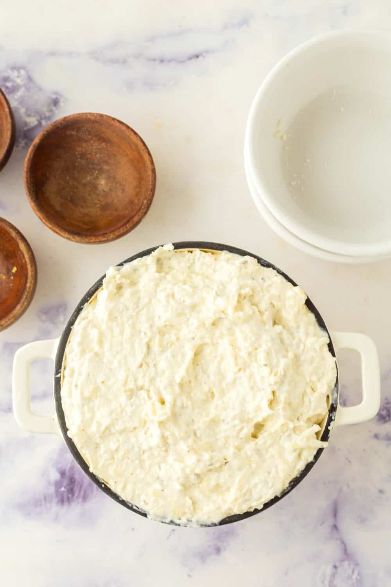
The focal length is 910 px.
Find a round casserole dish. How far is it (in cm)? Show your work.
Pixel: (59, 353)
Edge pixels: (12, 385), (379, 379)
Size in pixels = sqrt((379 - 12)**2 + (385 - 379)**2) = 367 px
Physical size ~ 23.1 cm
Depth = focal length * physical size / size in pixels = 910 * 23.1 / 367 = 57.3 cm
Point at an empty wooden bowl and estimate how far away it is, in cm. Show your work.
Pixel: (89, 177)
Edge pixels: (35, 139), (144, 215)
Size in pixels = sqrt((144 - 35)**2 + (215 - 139)**2) = 133 px
Physical size ~ 9.4 cm
Depth = focal length * physical size / size in pixels = 910 * 9.4 / 133 = 64.3 cm
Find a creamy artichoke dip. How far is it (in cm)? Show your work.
Pixel: (197, 383)
Edge pixels: (187, 252), (206, 522)
Size in pixels = sqrt((206 - 187)**2 + (522 - 252)**2) = 271 px
Physical size ~ 16.5 cm
Depth = focal length * physical size / size in pixels = 910 * 16.5 / 271 = 55.4 cm
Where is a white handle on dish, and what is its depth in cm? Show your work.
Pixel: (25, 388)
Edge pixels: (31, 343), (31, 431)
Size in pixels = 431 - 343 = 88 px
Physical size ~ 5.6 cm
Depth = focal length * physical size / size in pixels = 910 * 5.6 / 88 = 57.9 cm
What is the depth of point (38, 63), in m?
0.66
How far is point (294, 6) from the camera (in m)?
0.66
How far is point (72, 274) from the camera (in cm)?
65.8
